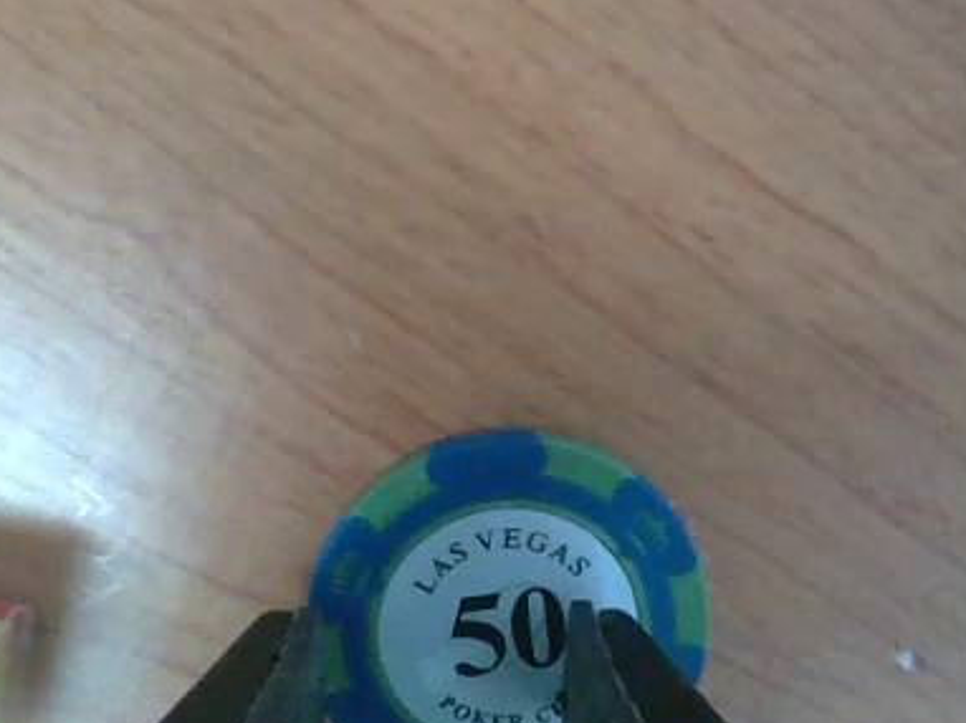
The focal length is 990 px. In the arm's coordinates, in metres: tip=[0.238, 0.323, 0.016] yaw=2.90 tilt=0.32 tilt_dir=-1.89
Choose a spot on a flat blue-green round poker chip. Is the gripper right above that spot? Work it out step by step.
Flat blue-green round poker chip: pixel (507, 592)
Going straight down, the gripper lands at: (442, 656)
Gap right in the picture ≈ 0.007 m
Gap up in the picture ≈ 0.007 m
Picture right, in the arm's axes = (cos(yaw), sin(yaw)) = (cos(2.90), sin(2.90)) = (-0.971, 0.239)
Picture up, in the arm's axes = (-sin(yaw), cos(yaw)) = (-0.239, -0.971)
Move = gap right · picture right + gap up · picture up = 0.007 · (-0.971, 0.239) + 0.007 · (-0.239, -0.971) = (-0.008, -0.005) m
Goal = tip + move = (0.238, 0.323) + (-0.008, -0.005) = (0.230, 0.318) m
Length of the move = √((-0.008)² + (-0.005)²) = 0.009 m
Lined up (within 0.02 m)? 0.009 < 0.02, so yes
